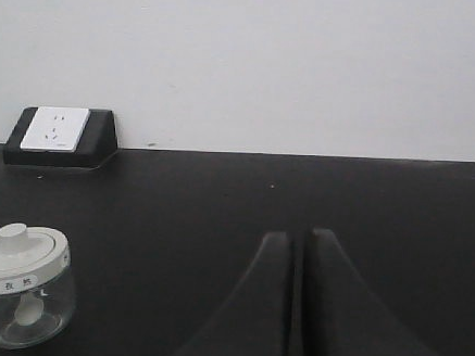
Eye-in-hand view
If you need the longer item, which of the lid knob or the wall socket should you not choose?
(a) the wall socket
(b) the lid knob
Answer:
b
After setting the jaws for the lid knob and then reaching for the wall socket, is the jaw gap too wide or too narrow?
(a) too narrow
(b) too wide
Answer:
a
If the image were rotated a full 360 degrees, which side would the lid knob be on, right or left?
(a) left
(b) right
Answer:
a
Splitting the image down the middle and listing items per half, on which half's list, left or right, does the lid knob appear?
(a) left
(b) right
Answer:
a
